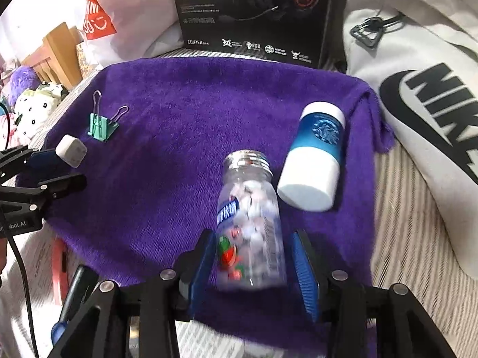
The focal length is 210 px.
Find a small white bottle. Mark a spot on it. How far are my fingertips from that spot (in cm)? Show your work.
Where the fingertips would meet: at (255, 239), depth ≈ 12.9 cm
Small white bottle: at (309, 178), depth ≈ 11.3 cm
Ahead = object depth - fingertip depth = 11.3 - 12.9 = -1.6 cm
Right of the fingertips ≈ 2.9 cm
Down from the fingertips ≈ -3.8 cm
Straight-line distance = √(ahead² + right² + down²) = √((-1.6)² + 2.9² + (-3.8)²) = 5.0 cm
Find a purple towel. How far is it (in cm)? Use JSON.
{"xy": [146, 205], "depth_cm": 14.4}
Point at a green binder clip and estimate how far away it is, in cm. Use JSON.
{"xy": [102, 127], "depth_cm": 17.4}
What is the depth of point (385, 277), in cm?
11.7
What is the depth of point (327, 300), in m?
0.065
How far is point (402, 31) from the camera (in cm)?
11.5
